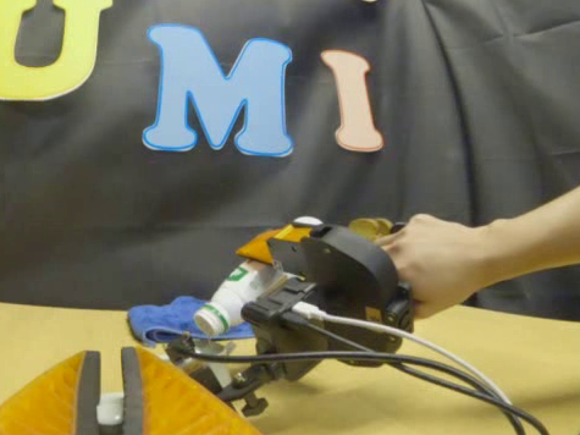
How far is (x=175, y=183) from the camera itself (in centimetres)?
77.9

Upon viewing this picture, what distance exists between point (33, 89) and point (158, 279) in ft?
1.691

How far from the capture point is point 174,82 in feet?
2.537

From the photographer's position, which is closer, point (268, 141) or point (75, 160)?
point (75, 160)

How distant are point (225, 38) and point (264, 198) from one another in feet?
1.425

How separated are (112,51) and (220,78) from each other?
24.9 cm

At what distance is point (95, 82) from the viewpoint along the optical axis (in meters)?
0.686

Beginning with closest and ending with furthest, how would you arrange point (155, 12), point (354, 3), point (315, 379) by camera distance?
point (315, 379), point (155, 12), point (354, 3)

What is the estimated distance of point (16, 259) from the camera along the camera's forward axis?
633 millimetres

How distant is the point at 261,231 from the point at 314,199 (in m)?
0.158

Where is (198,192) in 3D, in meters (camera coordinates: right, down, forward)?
(-0.191, -0.059, 0.805)

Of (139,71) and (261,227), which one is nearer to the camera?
(139,71)

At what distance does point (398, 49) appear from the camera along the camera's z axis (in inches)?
45.52

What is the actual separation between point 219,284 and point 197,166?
289mm

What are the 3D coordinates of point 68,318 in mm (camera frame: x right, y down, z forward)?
(-388, 224, 627)

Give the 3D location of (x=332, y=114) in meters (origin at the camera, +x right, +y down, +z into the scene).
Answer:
(0.124, -0.285, 0.984)

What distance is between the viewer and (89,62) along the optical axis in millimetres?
676

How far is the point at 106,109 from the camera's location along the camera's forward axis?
699 millimetres

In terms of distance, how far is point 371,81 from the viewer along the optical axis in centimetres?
107.4

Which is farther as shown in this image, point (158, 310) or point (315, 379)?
point (158, 310)

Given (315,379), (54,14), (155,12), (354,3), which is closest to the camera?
(315,379)

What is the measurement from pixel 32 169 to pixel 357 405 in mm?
718

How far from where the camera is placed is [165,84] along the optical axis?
76.3 centimetres
